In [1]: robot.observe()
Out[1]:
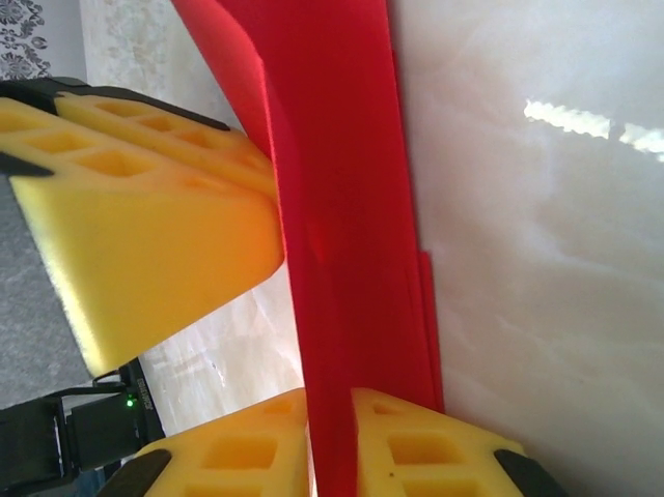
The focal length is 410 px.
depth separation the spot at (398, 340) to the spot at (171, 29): 109 millimetres
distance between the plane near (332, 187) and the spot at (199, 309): 33 millimetres
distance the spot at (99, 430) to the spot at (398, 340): 399 millimetres
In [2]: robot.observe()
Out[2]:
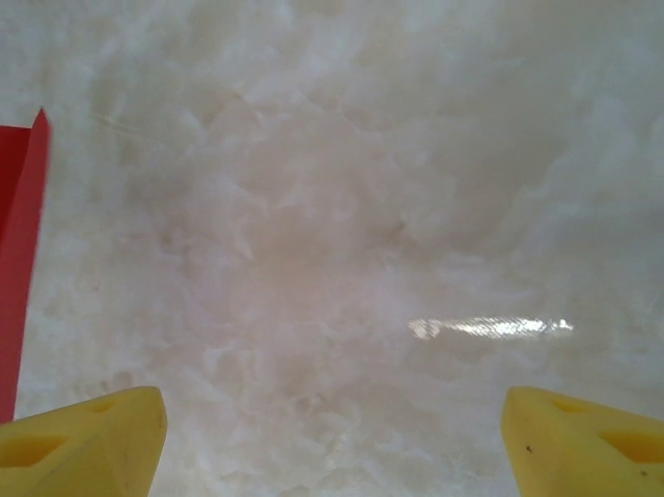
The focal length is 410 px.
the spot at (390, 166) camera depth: 182 millimetres
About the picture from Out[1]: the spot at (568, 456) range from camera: 61 millimetres
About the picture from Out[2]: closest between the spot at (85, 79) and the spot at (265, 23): the spot at (265, 23)
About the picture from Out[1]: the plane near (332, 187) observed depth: 77 millimetres
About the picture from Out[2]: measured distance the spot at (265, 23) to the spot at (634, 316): 228 millimetres
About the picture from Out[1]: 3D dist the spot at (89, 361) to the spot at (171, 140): 46 millimetres
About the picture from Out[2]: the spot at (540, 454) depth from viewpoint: 78 millimetres
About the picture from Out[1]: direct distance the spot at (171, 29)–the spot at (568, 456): 216 millimetres
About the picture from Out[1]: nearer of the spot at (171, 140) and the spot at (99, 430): the spot at (171, 140)
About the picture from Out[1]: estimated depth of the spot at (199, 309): 72 millimetres
